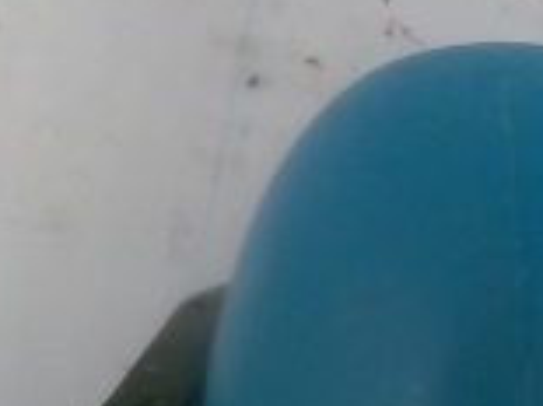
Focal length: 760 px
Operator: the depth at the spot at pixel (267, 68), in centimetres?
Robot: 21.4
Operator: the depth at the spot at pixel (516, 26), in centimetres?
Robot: 19.9
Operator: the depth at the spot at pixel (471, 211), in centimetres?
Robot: 7.3
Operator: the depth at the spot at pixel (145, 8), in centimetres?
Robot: 21.9
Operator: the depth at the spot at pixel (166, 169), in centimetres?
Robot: 22.4
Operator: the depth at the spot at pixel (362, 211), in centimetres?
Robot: 7.7
